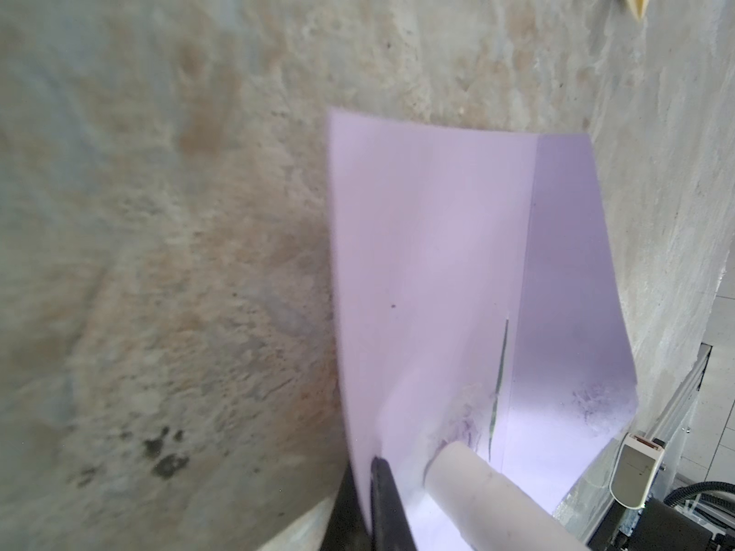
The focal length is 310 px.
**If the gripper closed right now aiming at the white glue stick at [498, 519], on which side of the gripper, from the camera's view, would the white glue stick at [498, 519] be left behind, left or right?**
right

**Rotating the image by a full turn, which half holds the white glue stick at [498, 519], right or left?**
right

